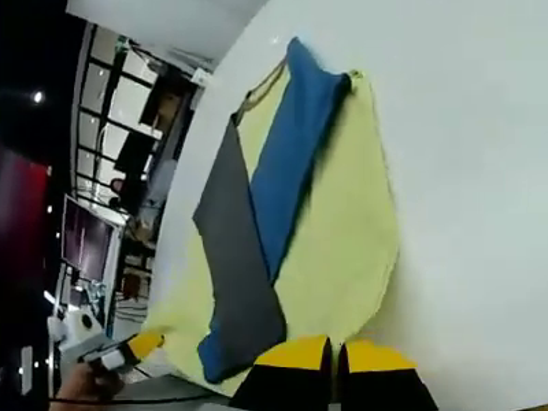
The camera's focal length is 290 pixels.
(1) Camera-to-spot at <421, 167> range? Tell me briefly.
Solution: 6.0 in.
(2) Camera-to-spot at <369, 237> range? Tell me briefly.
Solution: 6.7 in.
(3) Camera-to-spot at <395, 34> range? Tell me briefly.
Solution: 8.4 in.
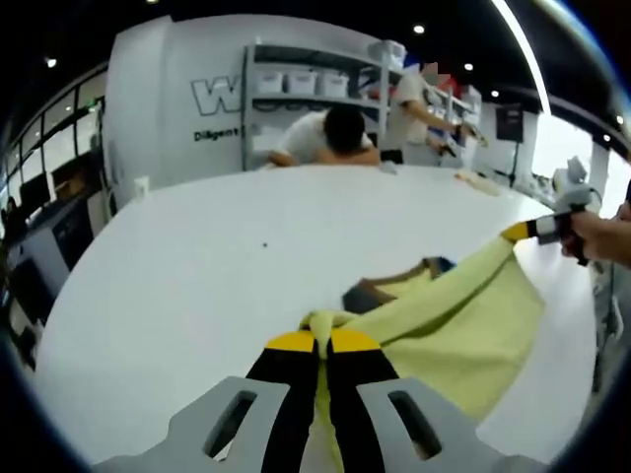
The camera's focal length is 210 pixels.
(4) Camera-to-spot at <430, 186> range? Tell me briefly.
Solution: 30.6 in.
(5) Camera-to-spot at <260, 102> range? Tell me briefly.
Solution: 78.2 in.
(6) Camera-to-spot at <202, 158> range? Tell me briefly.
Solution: 80.4 in.
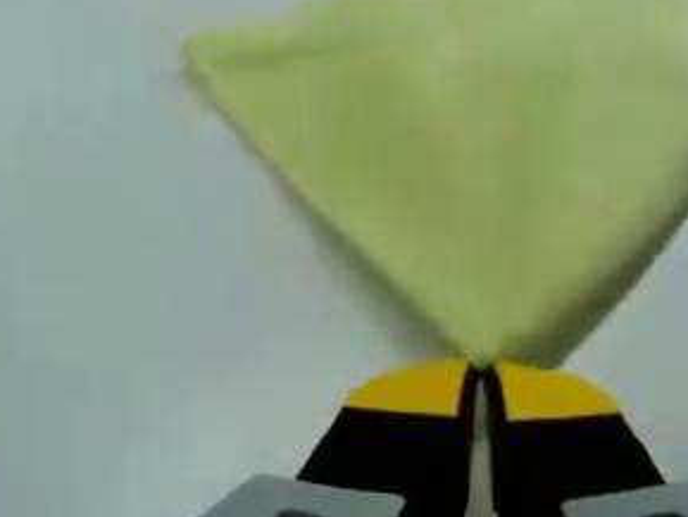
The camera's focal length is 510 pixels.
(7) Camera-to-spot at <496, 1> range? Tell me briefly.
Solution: 10.8 in.
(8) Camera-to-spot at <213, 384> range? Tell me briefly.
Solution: 6.2 in.
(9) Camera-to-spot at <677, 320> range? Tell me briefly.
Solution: 6.1 in.
